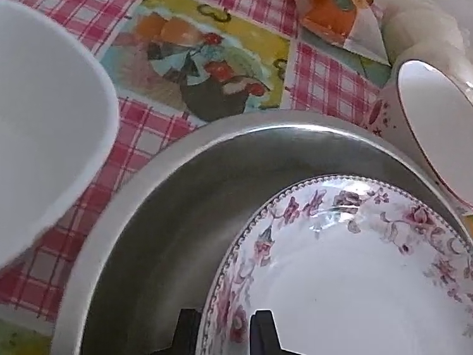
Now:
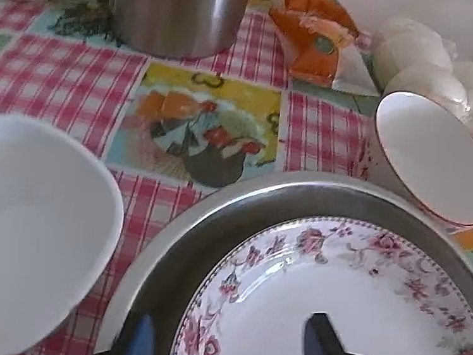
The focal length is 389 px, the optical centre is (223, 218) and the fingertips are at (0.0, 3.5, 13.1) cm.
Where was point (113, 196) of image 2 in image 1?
[109, 105]
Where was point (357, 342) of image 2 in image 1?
[377, 325]
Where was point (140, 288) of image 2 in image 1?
[126, 225]
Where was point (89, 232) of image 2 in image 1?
[67, 148]
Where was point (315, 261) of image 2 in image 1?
[348, 228]
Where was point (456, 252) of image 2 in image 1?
[467, 236]
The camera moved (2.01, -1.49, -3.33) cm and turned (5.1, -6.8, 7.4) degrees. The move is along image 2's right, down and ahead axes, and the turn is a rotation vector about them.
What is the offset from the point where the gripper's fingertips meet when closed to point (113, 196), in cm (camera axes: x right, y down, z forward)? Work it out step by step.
Same point in image 1: (109, 105)
Lens distortion: too large to triangulate
Depth by eye ~ 16.7 cm
Right of the camera ~ -4.9 cm
Down from the camera ~ -1.0 cm
From the fingertips = (right, down, depth) - fingertips = (-4.9, -1.0, 16.7) - (0.0, 3.5, 13.1) = (-4.9, -4.5, 3.6) cm
Between the fingers? no
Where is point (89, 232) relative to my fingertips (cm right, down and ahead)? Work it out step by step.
Same point in image 1: (67, 148)
Lens distortion: too large to triangulate
Depth by eye ~ 18.2 cm
Right of the camera ~ -6.6 cm
Down from the camera ~ 0.7 cm
From the fingertips = (right, down, depth) - fingertips = (-6.6, 0.7, 18.2) - (0.0, 3.5, 13.1) = (-6.6, -2.8, 5.1) cm
Between the fingers? no
